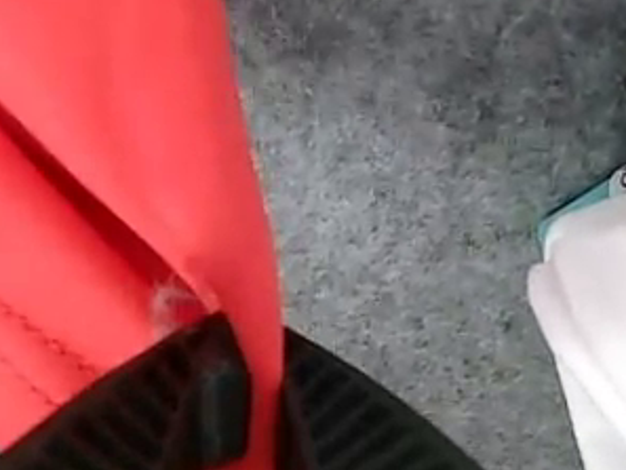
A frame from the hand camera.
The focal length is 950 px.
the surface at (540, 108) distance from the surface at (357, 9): 4 cm.
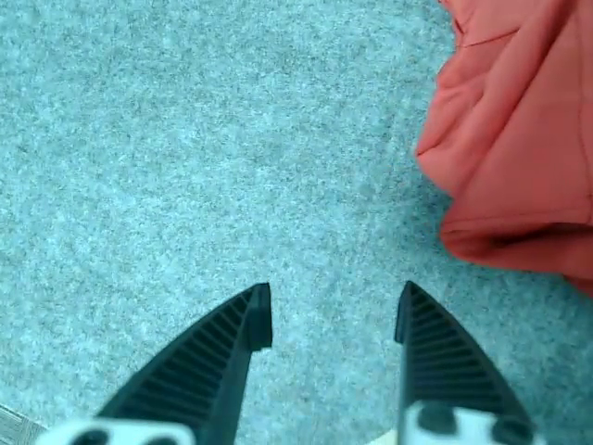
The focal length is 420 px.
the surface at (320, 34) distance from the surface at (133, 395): 20 cm.
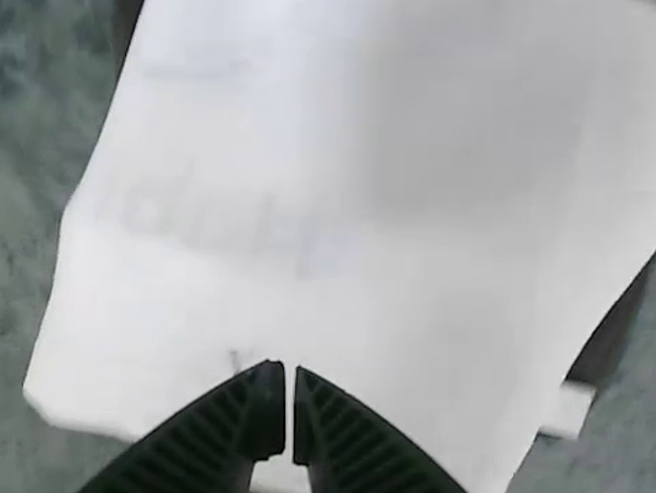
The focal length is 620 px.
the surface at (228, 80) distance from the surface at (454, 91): 7 cm.
